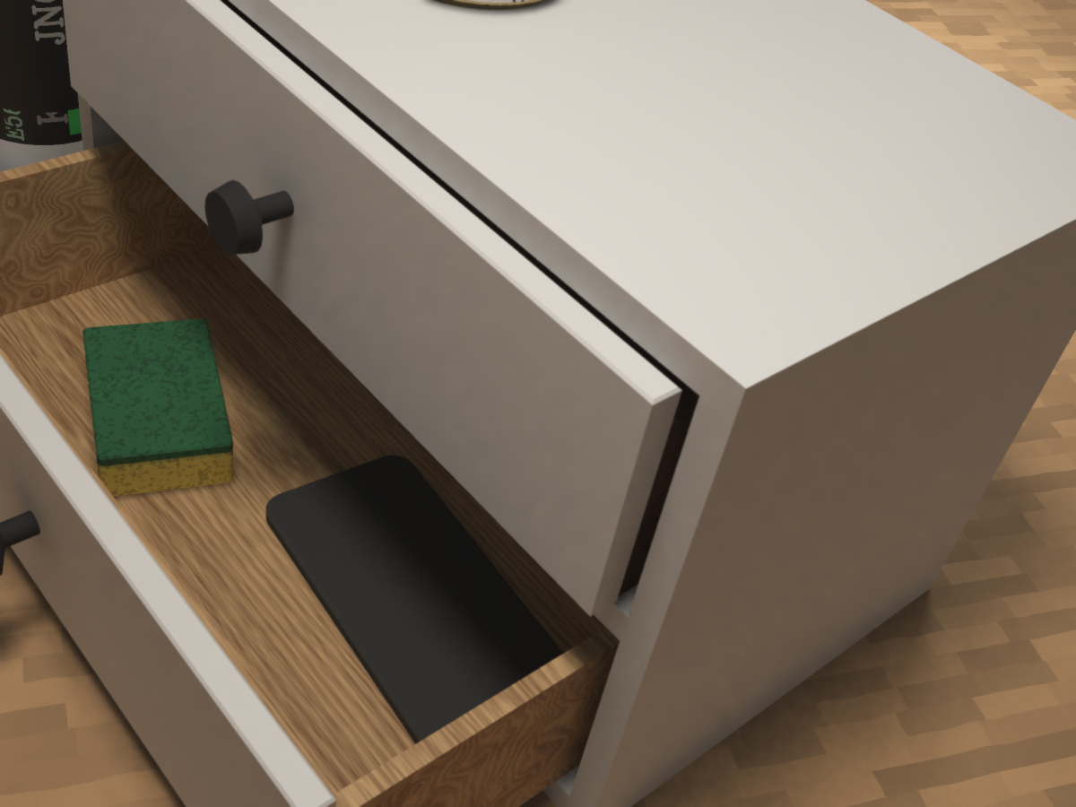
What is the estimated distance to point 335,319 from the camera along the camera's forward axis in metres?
0.492

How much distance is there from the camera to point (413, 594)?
55.7cm

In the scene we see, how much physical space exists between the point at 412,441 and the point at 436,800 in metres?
0.228

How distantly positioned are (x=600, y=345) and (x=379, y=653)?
0.212m

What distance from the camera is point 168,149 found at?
555 mm

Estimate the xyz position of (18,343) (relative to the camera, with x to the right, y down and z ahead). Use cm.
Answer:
(-25.9, -3.0, 64.4)

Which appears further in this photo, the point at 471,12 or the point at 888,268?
the point at 471,12

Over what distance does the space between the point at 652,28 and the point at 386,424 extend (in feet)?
0.795

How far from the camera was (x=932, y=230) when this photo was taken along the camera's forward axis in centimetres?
42.4

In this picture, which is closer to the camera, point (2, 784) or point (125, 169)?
point (2, 784)

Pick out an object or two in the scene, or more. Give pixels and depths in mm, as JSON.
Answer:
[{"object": "phone", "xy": [409, 591], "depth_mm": 557}]

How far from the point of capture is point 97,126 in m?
0.646

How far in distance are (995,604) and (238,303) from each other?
1.379 feet

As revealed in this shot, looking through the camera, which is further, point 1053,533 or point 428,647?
point 1053,533

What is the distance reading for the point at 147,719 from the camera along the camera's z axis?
47.7 cm

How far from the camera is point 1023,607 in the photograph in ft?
2.102

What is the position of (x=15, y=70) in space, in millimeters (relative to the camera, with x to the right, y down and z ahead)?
(-282, -180, 697)

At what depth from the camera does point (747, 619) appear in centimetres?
47.5
